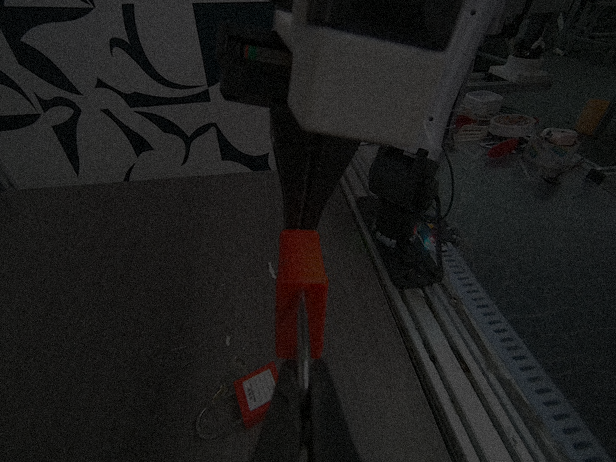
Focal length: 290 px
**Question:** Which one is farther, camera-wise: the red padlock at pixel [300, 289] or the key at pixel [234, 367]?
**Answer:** The key

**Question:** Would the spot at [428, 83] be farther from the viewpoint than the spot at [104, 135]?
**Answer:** No

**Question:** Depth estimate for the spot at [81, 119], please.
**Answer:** 57.3 centimeters

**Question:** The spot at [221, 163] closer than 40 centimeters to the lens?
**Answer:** No

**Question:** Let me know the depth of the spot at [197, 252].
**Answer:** 45.6 centimeters

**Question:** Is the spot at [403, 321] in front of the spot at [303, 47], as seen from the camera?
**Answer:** No

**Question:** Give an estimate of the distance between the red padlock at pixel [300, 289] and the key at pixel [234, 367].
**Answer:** 26.0 centimeters

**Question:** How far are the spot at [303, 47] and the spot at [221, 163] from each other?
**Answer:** 66.7 centimeters

